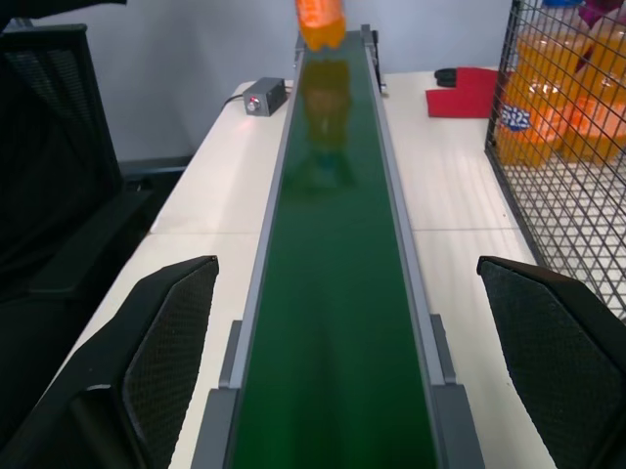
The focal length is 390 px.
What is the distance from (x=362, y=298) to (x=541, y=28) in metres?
0.288

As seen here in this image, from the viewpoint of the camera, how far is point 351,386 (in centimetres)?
16.8

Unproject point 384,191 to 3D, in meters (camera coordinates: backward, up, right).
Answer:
(-0.279, 0.031, 0.053)

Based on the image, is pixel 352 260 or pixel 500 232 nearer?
pixel 352 260

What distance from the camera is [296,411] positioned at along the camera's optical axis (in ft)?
0.532

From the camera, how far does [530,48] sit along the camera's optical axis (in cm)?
33.1

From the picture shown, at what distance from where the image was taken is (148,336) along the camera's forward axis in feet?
0.209

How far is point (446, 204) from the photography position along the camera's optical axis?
373mm

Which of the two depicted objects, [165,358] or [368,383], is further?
[368,383]

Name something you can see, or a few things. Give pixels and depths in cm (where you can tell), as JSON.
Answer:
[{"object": "green belt", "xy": [333, 293]}, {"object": "small control box", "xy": [265, 96], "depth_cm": 54.1}]

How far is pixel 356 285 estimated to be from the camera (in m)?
0.210

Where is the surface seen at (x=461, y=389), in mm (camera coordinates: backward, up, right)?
(-162, -66, 63)

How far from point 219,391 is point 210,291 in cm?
10.0

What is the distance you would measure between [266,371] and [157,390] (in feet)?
0.391

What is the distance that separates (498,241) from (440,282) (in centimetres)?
7.3

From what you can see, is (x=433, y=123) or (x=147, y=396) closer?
(x=147, y=396)

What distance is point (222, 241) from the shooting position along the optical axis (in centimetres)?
37.7

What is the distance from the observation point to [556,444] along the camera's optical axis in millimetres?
71
